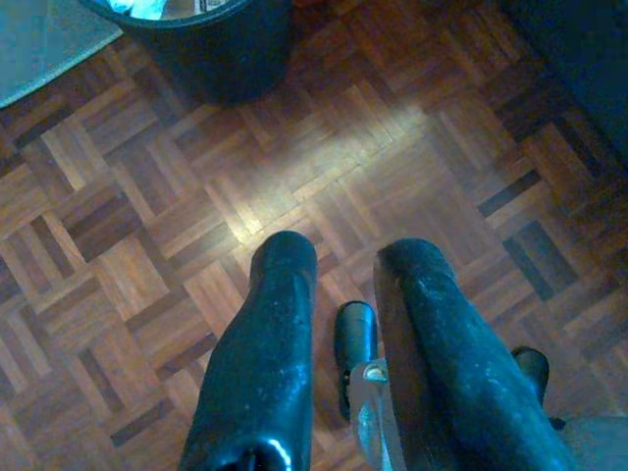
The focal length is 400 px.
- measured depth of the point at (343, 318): 26 inches.
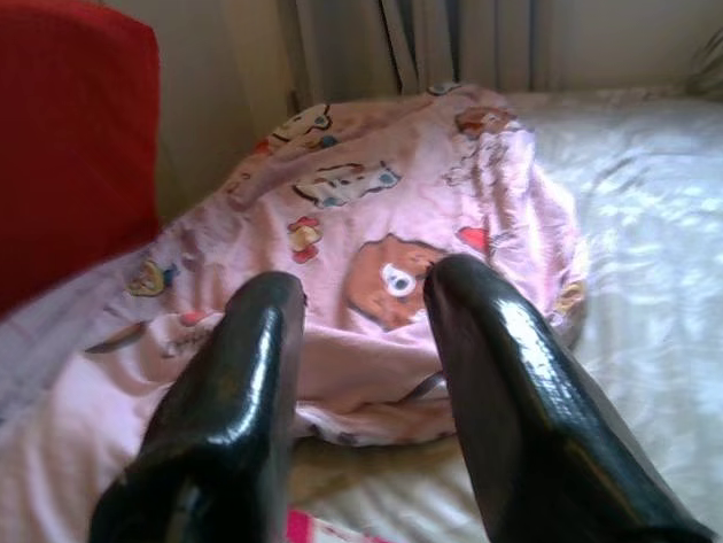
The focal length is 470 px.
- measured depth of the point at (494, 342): 3 inches.
